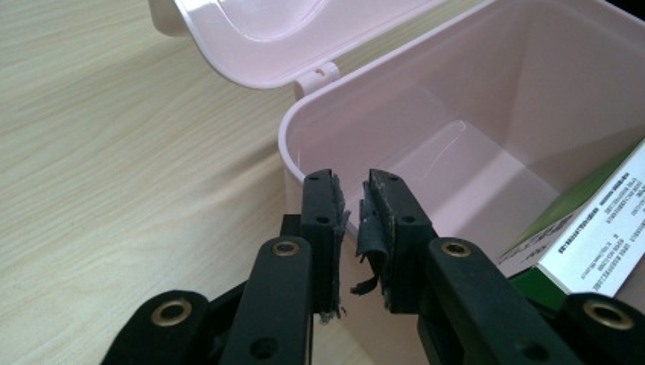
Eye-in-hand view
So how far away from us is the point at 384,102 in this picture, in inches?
About 7.2 in.
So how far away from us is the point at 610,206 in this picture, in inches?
About 6.2 in.
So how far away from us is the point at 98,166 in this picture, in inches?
About 10.0 in.
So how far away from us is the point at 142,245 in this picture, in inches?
About 8.9 in.
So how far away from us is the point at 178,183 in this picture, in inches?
About 9.9 in.
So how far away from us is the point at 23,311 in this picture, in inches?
About 7.9 in.
